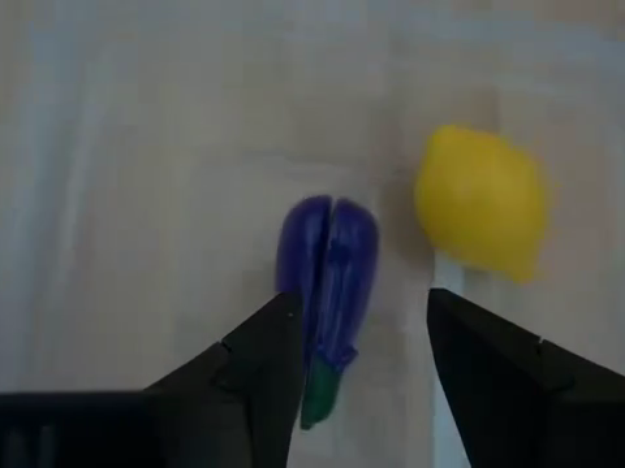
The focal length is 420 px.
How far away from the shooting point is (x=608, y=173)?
18.3cm

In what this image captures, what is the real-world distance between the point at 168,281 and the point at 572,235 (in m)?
0.167

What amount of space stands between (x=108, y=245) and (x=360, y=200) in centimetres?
9.5

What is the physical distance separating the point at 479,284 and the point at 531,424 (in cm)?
11.5

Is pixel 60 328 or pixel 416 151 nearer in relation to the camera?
pixel 60 328

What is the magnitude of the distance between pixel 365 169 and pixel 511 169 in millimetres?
58

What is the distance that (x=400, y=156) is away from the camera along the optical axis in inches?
6.81

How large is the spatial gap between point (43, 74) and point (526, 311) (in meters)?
0.210

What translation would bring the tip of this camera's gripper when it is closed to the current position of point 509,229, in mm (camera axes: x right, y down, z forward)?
(49, -22, 24)

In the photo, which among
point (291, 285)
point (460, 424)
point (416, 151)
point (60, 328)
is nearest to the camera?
point (460, 424)

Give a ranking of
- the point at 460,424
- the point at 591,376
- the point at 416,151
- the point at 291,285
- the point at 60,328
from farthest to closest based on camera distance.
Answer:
1. the point at 416,151
2. the point at 60,328
3. the point at 291,285
4. the point at 460,424
5. the point at 591,376

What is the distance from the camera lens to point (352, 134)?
0.564ft

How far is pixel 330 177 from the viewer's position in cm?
16.8

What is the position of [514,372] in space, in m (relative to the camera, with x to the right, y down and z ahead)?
(0.032, 0.022, 0.064)

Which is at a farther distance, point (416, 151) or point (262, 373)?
point (416, 151)

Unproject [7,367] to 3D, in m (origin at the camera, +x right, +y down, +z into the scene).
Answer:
(-0.104, 0.046, 0.146)

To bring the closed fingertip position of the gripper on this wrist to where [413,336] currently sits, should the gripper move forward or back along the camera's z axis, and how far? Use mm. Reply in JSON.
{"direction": "forward", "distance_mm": 54}

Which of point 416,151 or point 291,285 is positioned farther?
point 416,151

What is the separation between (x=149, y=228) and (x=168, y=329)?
0.124 ft

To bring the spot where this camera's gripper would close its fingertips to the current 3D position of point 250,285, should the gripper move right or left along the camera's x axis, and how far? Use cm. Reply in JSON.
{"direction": "left", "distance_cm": 3.7}

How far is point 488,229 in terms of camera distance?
13.2cm

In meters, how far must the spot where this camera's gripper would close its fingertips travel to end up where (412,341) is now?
0.063

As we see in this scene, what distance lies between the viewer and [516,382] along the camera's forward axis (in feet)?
0.210

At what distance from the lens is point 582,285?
17.4 centimetres

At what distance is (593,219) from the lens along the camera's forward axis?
0.179 metres

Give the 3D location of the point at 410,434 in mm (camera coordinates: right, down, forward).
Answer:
(38, 77, 158)

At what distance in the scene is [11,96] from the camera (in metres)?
0.159
